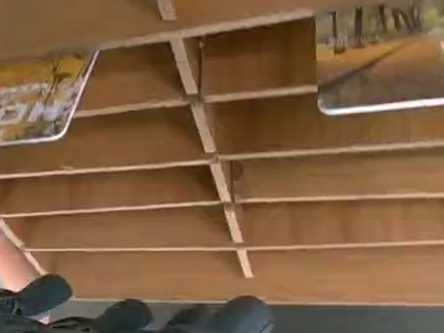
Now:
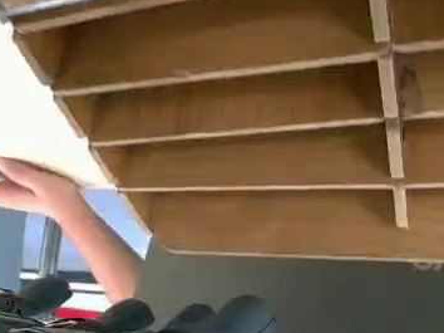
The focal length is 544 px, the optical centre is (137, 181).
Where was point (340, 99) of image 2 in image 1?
[189, 188]
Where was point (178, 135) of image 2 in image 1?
[68, 211]
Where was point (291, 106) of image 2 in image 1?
[155, 191]
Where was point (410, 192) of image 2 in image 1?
[250, 253]
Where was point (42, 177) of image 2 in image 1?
out of view
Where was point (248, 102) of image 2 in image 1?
[123, 186]
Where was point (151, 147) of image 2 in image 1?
[49, 215]
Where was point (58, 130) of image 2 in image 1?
out of view
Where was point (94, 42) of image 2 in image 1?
out of view
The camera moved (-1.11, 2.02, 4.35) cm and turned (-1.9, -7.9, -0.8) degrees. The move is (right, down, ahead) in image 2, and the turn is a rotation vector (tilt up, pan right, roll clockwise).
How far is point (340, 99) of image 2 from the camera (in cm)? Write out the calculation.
In image 1: (189, 188)
Lens distortion: small
Without the rotation = (189, 188) rotated by (1.9, 7.9, 0.8) degrees = (266, 171)
Disparity in x = 266 − 340 = -74 px
Pixels from centre = 266 − 137 = 129 px
Depth = (focal length × move right − pixels from centre × move ahead) / disparity = (544 × (-1.11) − 129 × 4.35) / (-74) = (-603.84 − 561.15) / (-74) = -1164.99 / (-74) = 15.7 cm
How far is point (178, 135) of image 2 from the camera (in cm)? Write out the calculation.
In image 1: (68, 211)
Lens distortion: small
Without the rotation = (68, 211) rotated by (1.9, 7.9, 0.8) degrees = (143, 192)
Disparity in y = 192 − 135 = 57 px
Pixels from centre = 192 − 181 = 11 px
Depth = (focal length × move down − pixels from centre × move ahead) / disparity = (544 × 2.02 − 11 × 4.35) / 57 = (1098.88 − 47.85) / 57 = 1051.03 / 57 = 18.4 cm
